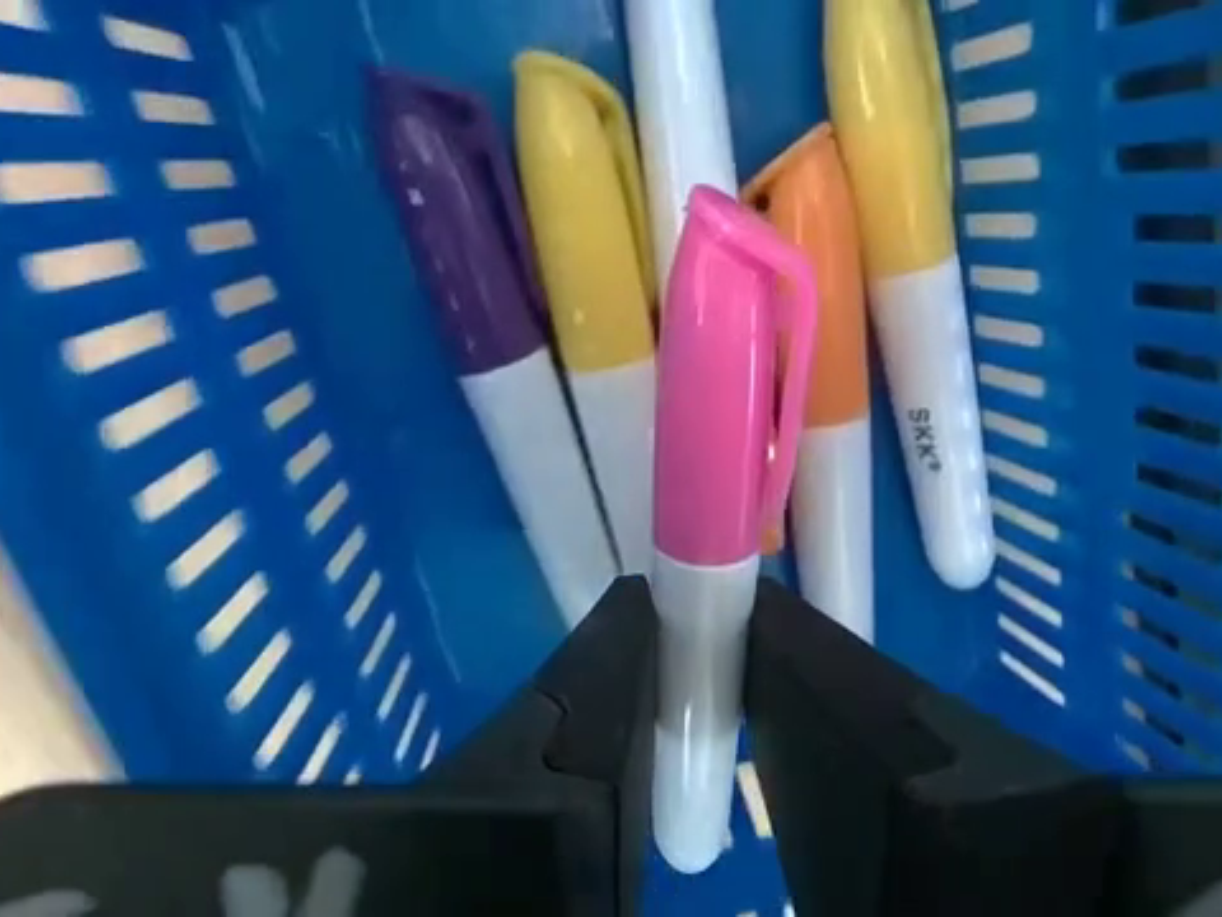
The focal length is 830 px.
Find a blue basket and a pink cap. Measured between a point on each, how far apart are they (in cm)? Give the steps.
Blue basket: at (253, 526), depth ≈ 8.9 cm
Pink cap: at (724, 472), depth ≈ 7.9 cm
Difference across the image ≈ 5.0 cm
Depth difference = 8.9 − 7.9 = 1.0 cm
Total distance = √(difference across the image² + depth difference²) = √(5.0² + 1.0²) = 5.1 cm
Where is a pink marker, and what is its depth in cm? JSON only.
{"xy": [742, 296], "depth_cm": 7.5}
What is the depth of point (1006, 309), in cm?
10.8
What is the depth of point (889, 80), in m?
0.10
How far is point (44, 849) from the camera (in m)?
0.04
